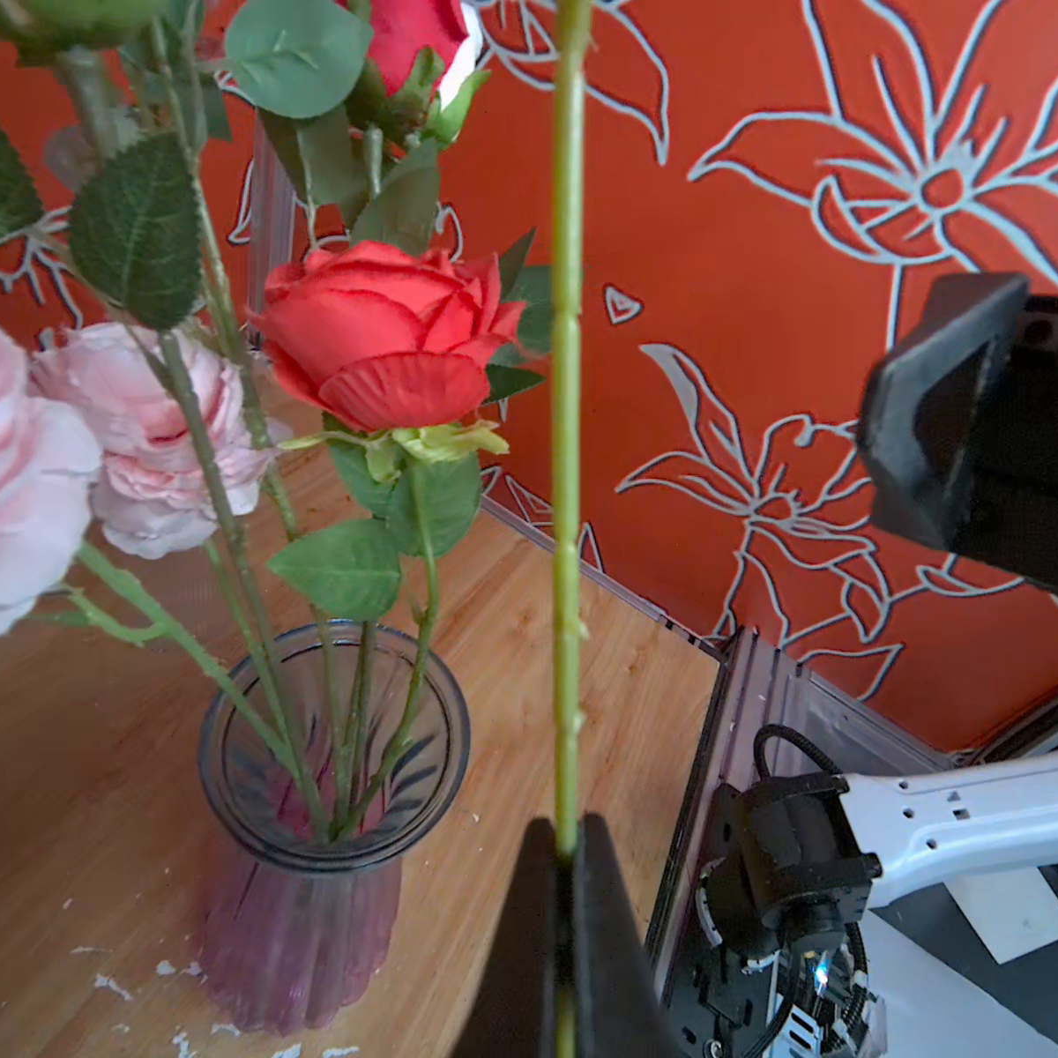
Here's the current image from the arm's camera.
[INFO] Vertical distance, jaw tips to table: 352mm
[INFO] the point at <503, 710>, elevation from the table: 0mm
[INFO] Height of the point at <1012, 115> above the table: 499mm
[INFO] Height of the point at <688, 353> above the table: 241mm
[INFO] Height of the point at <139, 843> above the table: 0mm
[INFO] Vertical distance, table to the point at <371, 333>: 363mm
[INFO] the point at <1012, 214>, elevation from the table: 449mm
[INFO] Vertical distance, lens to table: 445mm
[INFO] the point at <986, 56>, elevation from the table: 521mm
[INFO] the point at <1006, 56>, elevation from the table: 525mm
